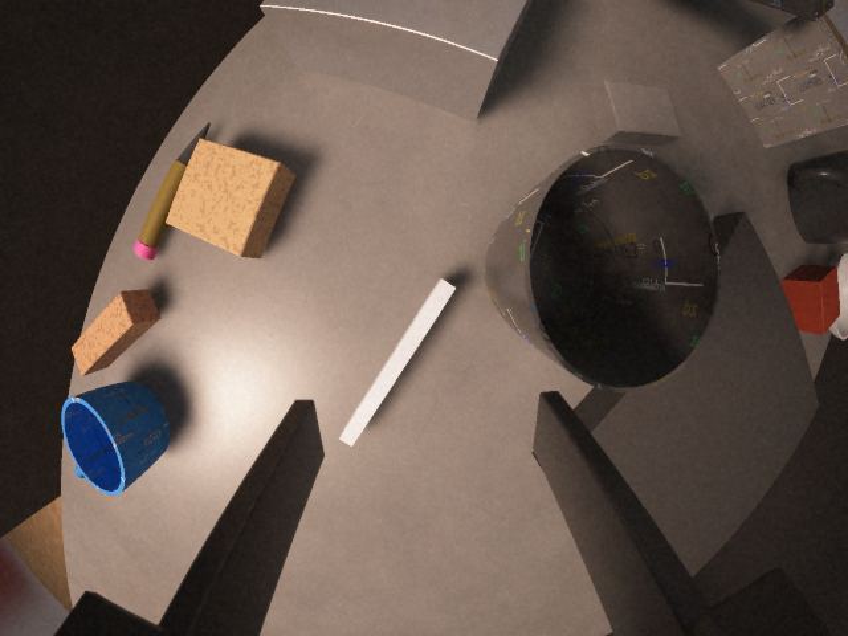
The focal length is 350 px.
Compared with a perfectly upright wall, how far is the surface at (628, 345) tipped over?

2°

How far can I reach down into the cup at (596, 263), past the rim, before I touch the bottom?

98 mm

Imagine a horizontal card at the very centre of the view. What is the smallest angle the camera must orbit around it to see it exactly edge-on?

83°

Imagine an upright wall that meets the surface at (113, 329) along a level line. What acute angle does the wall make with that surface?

89°

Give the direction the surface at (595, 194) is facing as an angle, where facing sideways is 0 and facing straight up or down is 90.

3°

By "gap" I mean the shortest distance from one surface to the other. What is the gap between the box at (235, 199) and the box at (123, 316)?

57 mm

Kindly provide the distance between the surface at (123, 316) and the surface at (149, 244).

50 mm

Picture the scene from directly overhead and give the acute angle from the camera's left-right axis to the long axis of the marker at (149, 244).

59°

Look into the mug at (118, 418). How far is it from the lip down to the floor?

56 mm

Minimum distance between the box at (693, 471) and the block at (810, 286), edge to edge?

18 mm

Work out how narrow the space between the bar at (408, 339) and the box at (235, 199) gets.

98 mm

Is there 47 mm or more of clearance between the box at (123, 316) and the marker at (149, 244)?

nope

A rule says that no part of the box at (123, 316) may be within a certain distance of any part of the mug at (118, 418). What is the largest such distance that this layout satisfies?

16 mm

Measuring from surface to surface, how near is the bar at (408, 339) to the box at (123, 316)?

152 mm

